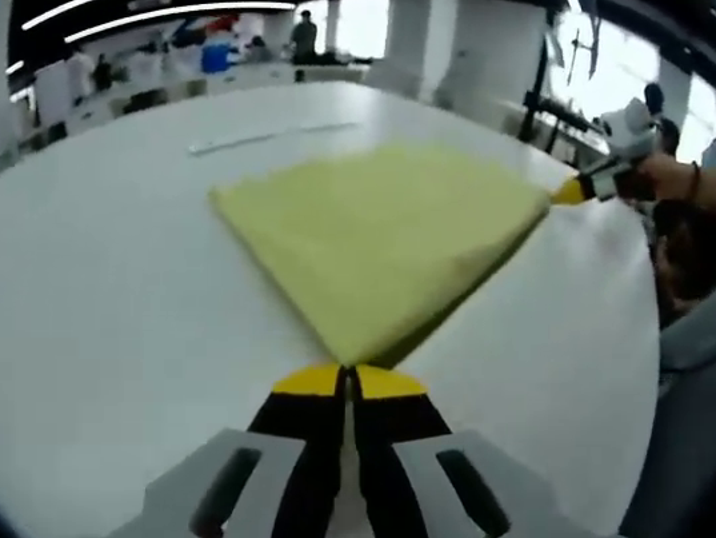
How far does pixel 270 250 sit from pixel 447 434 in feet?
0.522

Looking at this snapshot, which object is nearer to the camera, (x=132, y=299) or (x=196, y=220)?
(x=132, y=299)

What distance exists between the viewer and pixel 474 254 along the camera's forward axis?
0.682ft

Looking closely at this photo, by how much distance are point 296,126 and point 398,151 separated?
7.59 inches

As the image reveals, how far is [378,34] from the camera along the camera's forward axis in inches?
150.36

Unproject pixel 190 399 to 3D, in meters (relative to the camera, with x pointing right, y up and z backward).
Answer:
(-0.080, -0.066, -0.110)

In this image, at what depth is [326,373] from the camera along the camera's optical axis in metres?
0.105

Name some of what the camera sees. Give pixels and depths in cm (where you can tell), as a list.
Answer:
- white table [82,293]
- folded pale yellow garment [382,232]: 21.2 cm

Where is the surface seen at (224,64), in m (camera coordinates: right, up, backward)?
(-1.081, 1.648, -1.675)

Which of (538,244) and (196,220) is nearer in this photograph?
(196,220)

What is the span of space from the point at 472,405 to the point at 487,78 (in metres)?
4.989

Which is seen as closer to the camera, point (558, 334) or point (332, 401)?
point (332, 401)

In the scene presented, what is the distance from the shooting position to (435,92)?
3244mm

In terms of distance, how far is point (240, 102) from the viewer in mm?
599

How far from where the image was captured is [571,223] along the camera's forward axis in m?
0.301

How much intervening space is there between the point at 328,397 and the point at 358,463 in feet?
0.150

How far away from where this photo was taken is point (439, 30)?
9.756ft

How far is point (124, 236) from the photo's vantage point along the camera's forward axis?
7.27 inches
